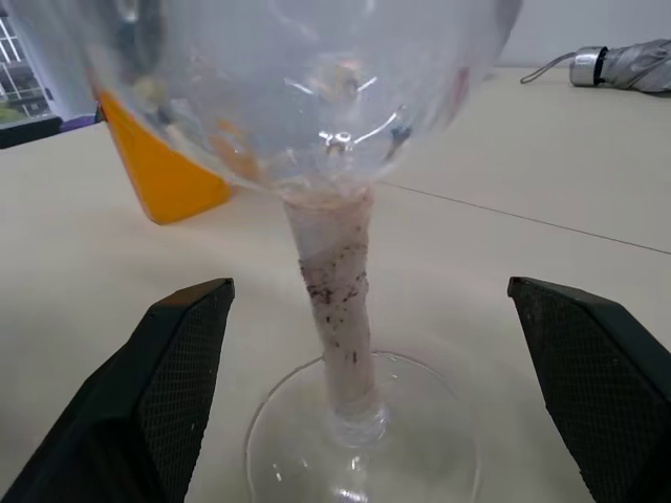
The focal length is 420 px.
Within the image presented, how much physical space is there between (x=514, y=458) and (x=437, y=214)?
155 mm

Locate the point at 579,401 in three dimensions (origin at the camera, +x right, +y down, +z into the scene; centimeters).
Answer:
(4.5, 2.7, 7.3)

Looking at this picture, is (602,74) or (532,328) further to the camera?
(602,74)

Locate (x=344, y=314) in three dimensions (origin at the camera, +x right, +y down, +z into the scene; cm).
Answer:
(0.3, 1.4, 9.4)

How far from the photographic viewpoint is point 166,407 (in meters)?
0.063

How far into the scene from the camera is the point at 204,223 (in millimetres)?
285

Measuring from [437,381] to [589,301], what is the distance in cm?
6.7

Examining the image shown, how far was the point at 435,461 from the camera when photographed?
113mm

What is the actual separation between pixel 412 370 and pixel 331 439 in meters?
0.035

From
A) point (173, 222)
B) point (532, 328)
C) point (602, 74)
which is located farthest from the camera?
point (602, 74)

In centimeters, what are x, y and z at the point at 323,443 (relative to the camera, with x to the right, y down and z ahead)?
(-0.2, 5.7, 12.3)

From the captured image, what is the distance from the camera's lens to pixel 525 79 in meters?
0.481

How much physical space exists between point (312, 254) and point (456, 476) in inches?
2.97

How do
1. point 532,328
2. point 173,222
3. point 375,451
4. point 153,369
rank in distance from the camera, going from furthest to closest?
1. point 173,222
2. point 375,451
3. point 532,328
4. point 153,369

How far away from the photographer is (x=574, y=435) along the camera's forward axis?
0.075 metres

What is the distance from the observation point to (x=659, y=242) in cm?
18.4

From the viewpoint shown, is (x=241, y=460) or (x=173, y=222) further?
(x=173, y=222)

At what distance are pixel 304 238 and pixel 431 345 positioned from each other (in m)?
0.088

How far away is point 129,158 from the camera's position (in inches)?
9.80

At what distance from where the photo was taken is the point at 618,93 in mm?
387

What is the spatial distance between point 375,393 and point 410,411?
0.045 feet

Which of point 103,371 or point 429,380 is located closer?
point 103,371

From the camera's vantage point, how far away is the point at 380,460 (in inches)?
4.56
